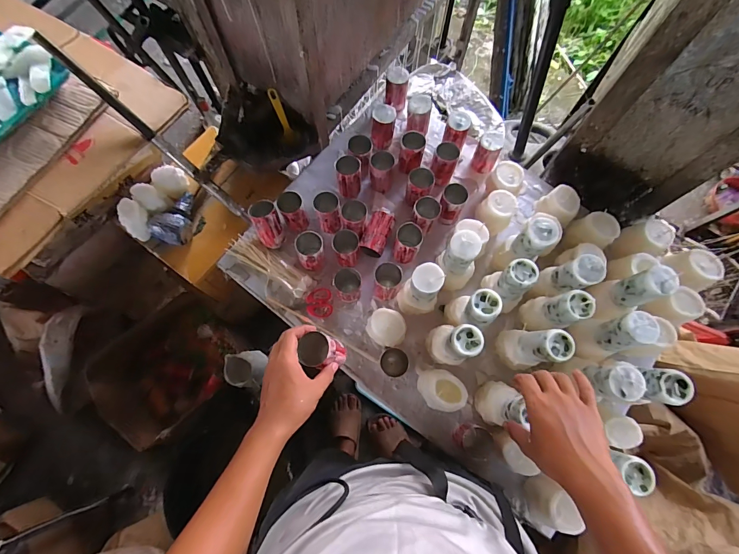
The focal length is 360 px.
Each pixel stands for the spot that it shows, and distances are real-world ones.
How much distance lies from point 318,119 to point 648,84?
0.600m

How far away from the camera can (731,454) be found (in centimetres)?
83.2

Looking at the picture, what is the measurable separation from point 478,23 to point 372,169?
1.689 metres

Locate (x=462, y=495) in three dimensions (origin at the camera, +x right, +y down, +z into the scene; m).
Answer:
(0.112, 0.264, 0.439)

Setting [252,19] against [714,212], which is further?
[714,212]

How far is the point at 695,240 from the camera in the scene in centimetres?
138.1

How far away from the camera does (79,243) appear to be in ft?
2.617

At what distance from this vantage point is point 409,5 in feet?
2.739

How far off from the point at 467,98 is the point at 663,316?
2.456ft

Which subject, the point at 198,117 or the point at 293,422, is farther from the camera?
the point at 198,117

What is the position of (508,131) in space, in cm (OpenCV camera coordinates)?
(55.5, -58.1, 144.3)

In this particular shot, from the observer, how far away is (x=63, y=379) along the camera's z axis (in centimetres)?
117.2

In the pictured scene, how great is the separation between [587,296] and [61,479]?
162.7cm

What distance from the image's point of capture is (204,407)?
1.142 m

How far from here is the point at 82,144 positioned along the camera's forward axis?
2.112 feet

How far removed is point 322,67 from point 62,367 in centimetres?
122.5

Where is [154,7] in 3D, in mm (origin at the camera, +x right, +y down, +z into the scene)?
(-679, -850, 1144)

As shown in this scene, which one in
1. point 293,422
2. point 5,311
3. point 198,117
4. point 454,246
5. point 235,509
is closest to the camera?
point 235,509

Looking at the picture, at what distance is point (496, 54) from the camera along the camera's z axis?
135.1cm

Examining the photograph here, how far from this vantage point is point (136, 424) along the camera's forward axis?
4.012ft

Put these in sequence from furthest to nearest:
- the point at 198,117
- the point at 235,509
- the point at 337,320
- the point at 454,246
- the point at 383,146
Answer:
1. the point at 198,117
2. the point at 383,146
3. the point at 337,320
4. the point at 454,246
5. the point at 235,509

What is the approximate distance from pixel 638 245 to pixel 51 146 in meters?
1.073
